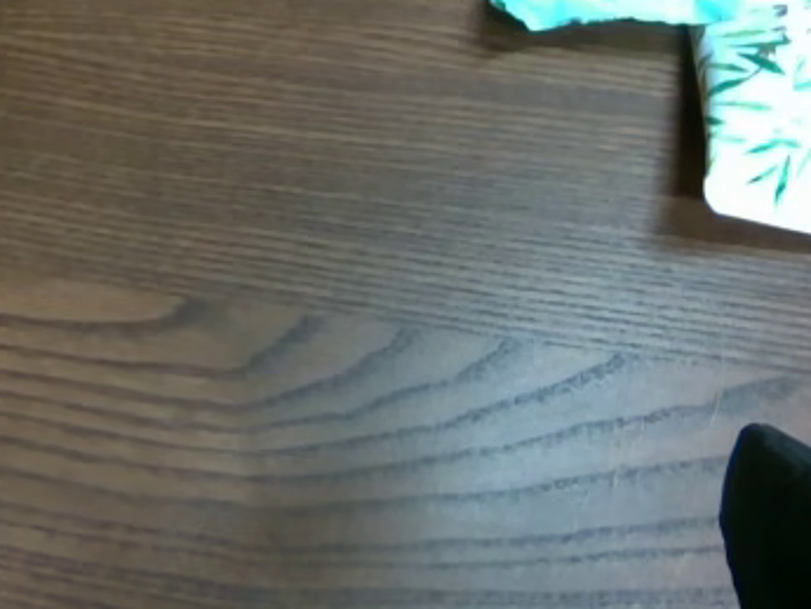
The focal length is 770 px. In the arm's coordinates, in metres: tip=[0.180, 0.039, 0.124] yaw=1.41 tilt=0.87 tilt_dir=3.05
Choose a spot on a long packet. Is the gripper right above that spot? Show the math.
Long packet: at (795, 62)
Going straight down, the gripper lands at: (345, 503)
Error right in the image ≈ 0.136 m
Error up in the image ≈ 0.121 m
Image right, in the arm's axes = (cos(yaw), sin(yaw)) = (cos(1.41), sin(1.41)) = (0.160, 0.987)
Image up, in the arm's axes = (-sin(yaw), cos(yaw)) = (-0.987, 0.160)
Move = error right × image right + error up × image up = 0.136 × (0.160, 0.987) + 0.121 × (-0.987, 0.160) = (-0.098, 0.154) m
New position = tip + move = (0.180, 0.039) + (-0.098, 0.154) = (0.082, 0.193) m
Distance to move = √((-0.098)² + 0.154²) = 0.183 m
Lined up (within 0.02 m)? 0.183 ≥ 0.02, so no
